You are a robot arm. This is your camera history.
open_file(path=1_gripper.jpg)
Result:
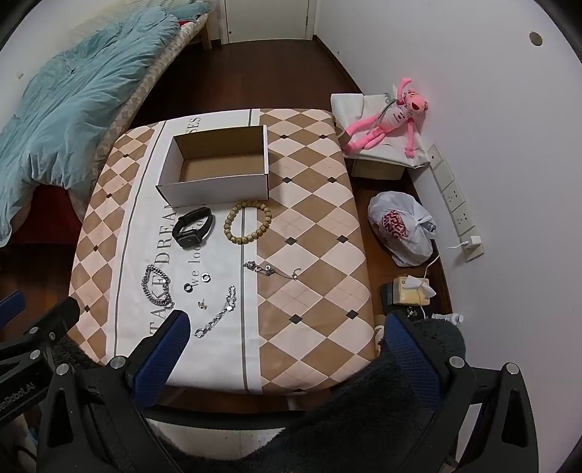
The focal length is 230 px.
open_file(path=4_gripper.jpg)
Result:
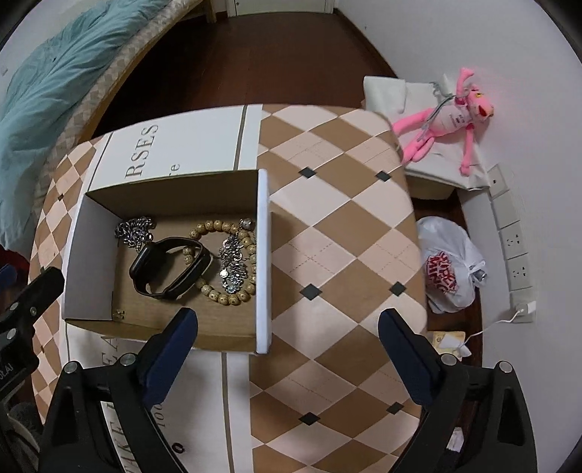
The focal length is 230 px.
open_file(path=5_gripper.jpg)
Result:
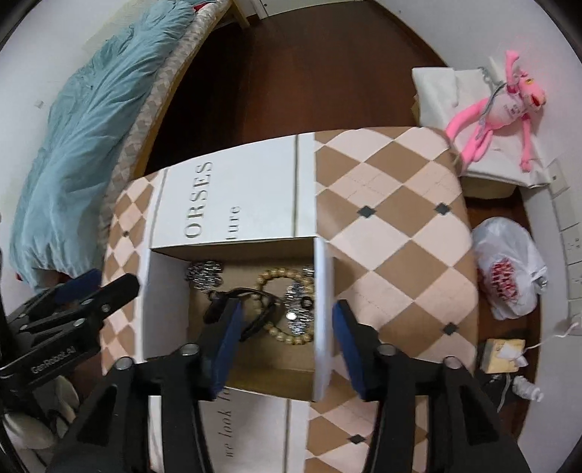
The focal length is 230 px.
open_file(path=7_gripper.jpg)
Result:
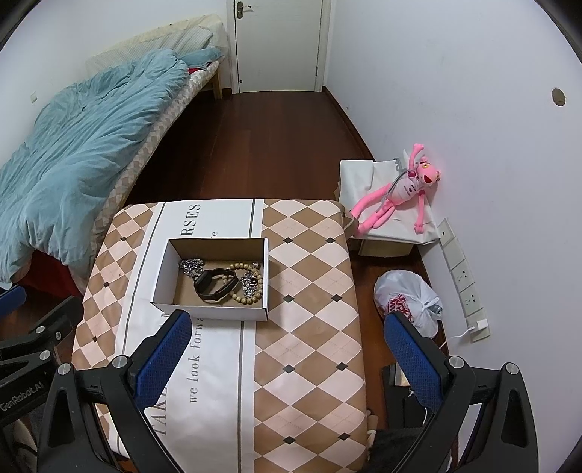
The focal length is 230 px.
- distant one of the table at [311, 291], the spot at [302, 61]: The spot at [302, 61]
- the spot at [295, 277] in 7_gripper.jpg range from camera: 16.1 inches
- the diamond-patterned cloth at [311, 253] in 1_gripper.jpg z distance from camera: 14.0 inches
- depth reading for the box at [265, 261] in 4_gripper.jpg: 5.2 inches
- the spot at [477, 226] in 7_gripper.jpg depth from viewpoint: 21.2 inches
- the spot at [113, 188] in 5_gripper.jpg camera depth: 16.5 inches
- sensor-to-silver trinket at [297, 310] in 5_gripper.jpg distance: 8.5 inches
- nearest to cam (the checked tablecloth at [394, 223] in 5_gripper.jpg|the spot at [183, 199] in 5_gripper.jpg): The checked tablecloth at [394, 223] in 5_gripper.jpg
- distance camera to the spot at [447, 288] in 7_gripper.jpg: 27.1 inches
